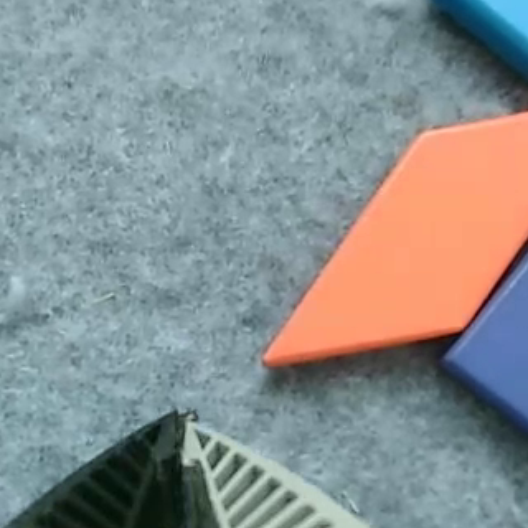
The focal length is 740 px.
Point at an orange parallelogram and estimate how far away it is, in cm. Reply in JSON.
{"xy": [449, 230], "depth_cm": 12.5}
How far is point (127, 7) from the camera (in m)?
0.146
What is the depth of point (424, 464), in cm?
13.1
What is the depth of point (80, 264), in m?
0.141
